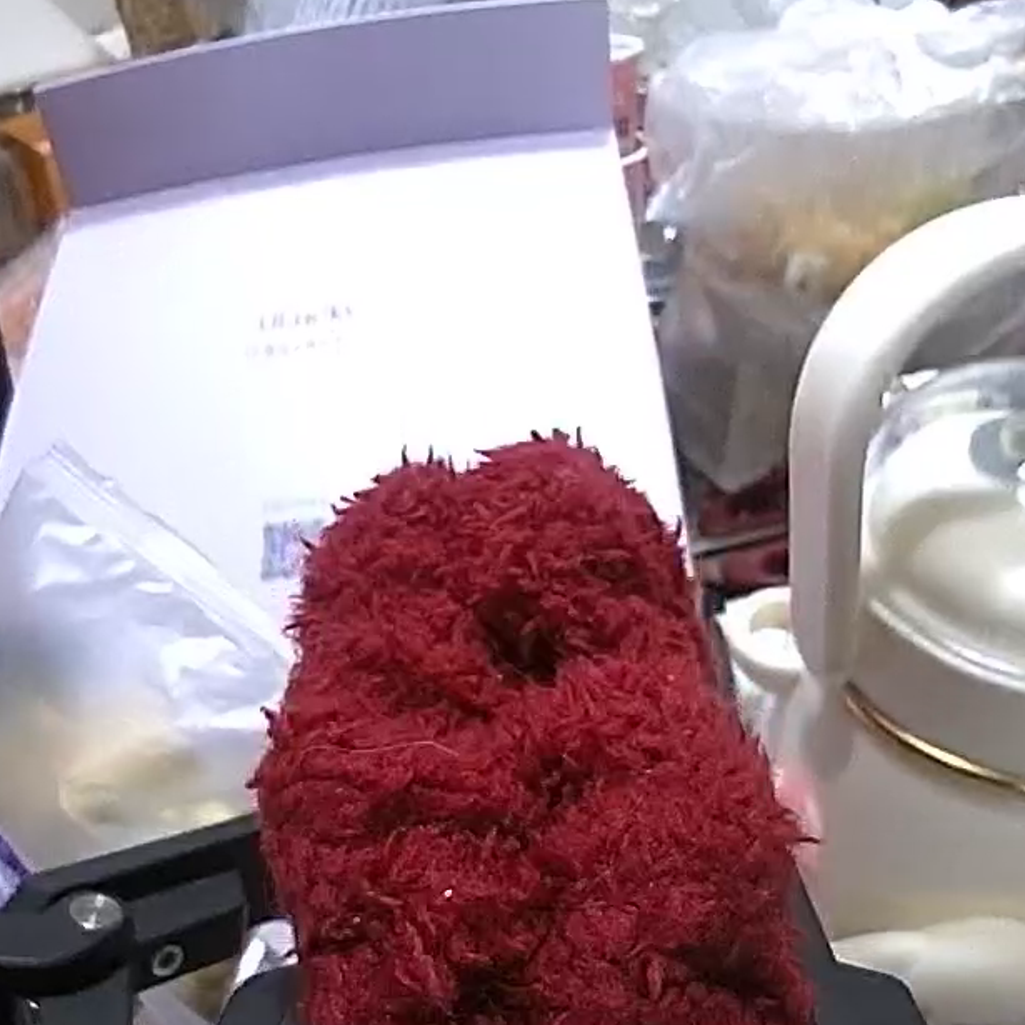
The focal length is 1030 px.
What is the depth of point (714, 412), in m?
0.417
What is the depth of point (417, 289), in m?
0.327
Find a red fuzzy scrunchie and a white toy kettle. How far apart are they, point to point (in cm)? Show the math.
Red fuzzy scrunchie: at (524, 825), depth ≈ 7.9 cm
White toy kettle: at (1005, 674), depth ≈ 14.5 cm
Difference in the image plane ≈ 6.9 cm
Depth difference = 14.5 − 7.9 = 6.6 cm
Total distance = √(difference in the image plane² + depth difference²) = √(6.9² + 6.6²) = 9.5 cm
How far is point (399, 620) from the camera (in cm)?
9.7
